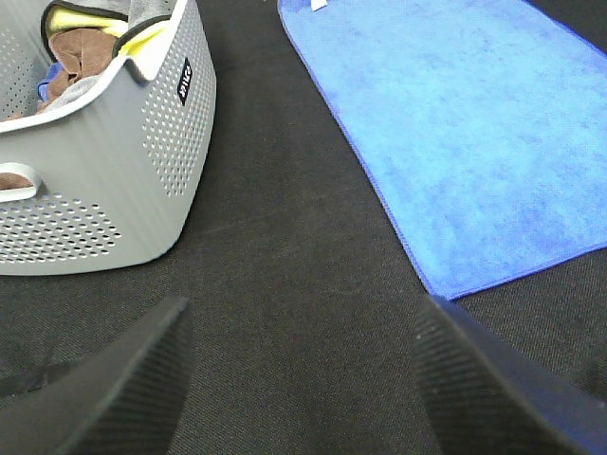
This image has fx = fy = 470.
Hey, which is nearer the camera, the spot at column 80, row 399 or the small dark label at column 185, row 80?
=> The spot at column 80, row 399.
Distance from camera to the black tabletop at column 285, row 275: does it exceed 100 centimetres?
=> No.
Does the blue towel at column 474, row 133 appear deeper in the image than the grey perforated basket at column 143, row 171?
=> Yes.
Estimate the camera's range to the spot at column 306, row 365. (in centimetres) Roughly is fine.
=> Around 37 centimetres.
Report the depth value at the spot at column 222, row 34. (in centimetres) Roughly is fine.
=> Around 73 centimetres.
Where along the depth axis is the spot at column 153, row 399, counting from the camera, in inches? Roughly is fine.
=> Around 4 inches.
